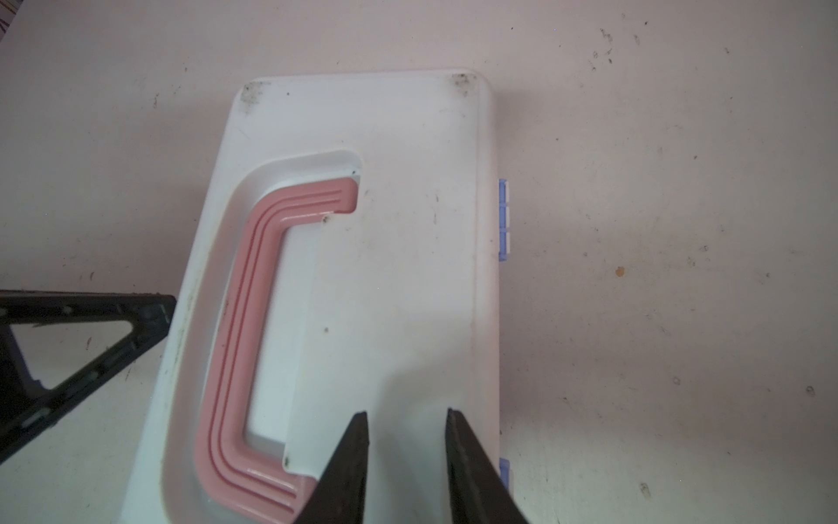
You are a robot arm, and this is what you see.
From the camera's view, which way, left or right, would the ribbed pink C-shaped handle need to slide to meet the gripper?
Right
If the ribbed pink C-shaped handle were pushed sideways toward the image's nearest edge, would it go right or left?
Left
